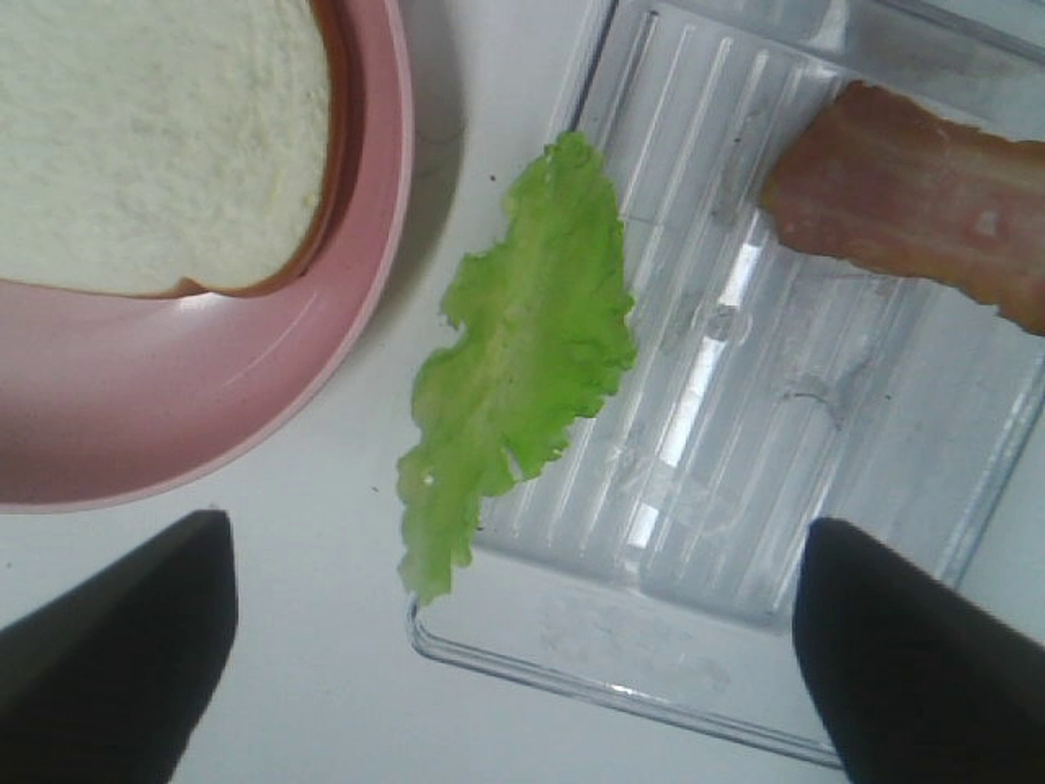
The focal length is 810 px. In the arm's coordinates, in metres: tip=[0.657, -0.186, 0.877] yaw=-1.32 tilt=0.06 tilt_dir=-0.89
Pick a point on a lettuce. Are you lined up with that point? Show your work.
Lettuce: at (539, 306)
Spot straight below the gripper: (503, 415)
Error right in the picture ≈ 0.010 m
Error up in the picture ≈ 0.016 m
Picture right, in the arm's axes = (cos(yaw), sin(yaw)) = (cos(-1.32), sin(-1.32)) = (0.248, -0.969)
Picture up, in the arm's axes = (-sin(yaw), cos(yaw)) = (0.969, 0.248)
Move = error right × picture right + error up × picture up = 0.010 × (0.248, -0.969) + 0.016 × (0.969, 0.248) = (0.018, -0.006) m
New position = tip + move = (0.657, -0.186) + (0.018, -0.006) = (0.675, -0.192) m
Length of the move = √(0.018² + (-0.006)²) = 0.019 m
Lined up (within 0.02 m)? 0.019 < 0.02, so yes
